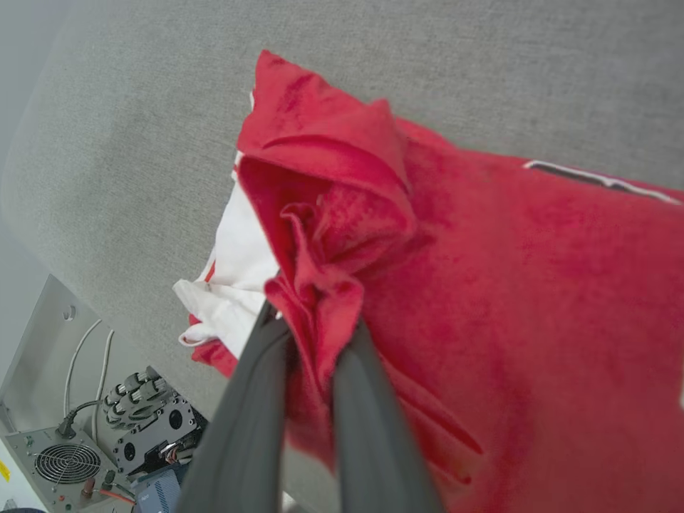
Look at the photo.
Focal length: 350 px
distance from camera to the spot at pixel (420, 261)? In inches, please.
6.0 in
distance from camera to the fan-vented box at (63, 463)? In inches, please.
23.8 in
distance from camera to the spot at pixel (616, 336)? In inches, please.
5.2 in
distance from camera to the spot at pixel (14, 494)? In inches, please.
21.8 in
distance from camera to the spot at pixel (30, 179)? In inches, please.
13.5 in
distance from camera to the spot at pixel (261, 41)? In inches, please.
9.1 in
What depth does the camera see the spot at pixel (110, 132) at? In inches, please.
11.3 in
